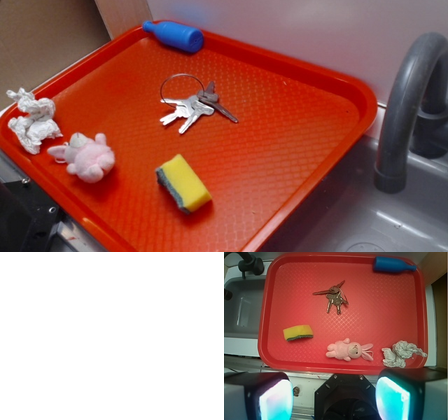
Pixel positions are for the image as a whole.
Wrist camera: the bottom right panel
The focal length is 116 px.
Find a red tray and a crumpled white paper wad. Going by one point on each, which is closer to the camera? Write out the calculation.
Red tray: pixel (273, 294), depth ~ 30.5 cm
Crumpled white paper wad: pixel (400, 353), depth ~ 25.5 cm
Depths: 25.5 < 30.5
Closer: crumpled white paper wad
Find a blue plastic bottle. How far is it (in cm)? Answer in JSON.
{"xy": [392, 264], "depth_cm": 27.0}
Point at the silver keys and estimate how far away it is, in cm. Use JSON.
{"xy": [335, 298], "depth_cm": 28.6}
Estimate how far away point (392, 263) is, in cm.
27.0
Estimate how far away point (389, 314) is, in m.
0.28
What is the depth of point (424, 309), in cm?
26.7
